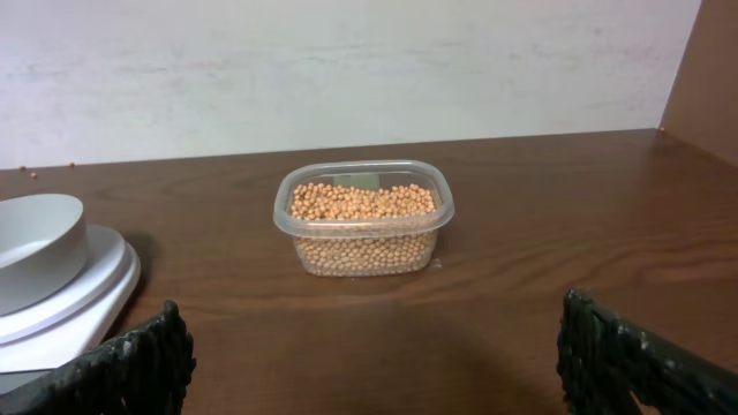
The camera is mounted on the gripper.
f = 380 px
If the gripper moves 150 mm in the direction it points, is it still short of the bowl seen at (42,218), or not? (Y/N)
Y
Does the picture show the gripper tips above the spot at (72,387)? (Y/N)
Y.
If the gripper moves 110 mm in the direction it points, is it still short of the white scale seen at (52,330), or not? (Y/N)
Y
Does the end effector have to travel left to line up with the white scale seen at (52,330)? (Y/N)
Y
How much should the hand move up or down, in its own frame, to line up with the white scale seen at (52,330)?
You'd move 131 mm down.
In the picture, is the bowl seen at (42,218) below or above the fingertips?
The bowl seen at (42,218) appears above the fingertips in the picture.
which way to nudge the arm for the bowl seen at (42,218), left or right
Confirmed: left.
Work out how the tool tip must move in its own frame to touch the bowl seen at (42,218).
The gripper should go 295 mm left, 79 mm down and 226 mm forward.
